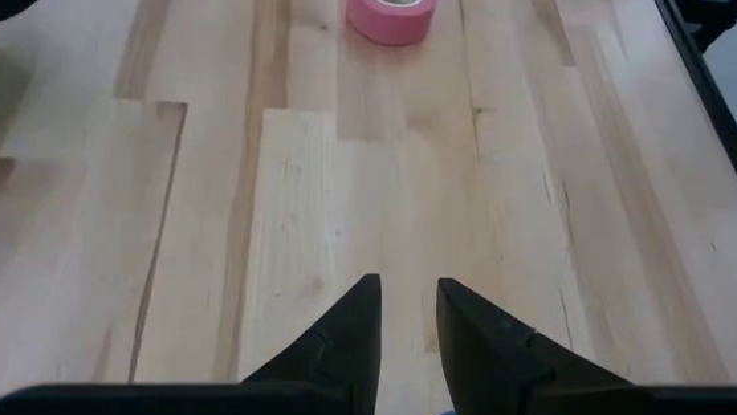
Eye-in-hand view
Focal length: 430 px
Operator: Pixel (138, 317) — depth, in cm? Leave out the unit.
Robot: 19.5
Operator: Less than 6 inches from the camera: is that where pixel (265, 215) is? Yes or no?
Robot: no
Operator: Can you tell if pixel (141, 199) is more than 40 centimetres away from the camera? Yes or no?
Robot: no
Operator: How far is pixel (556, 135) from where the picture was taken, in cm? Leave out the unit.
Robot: 28.6
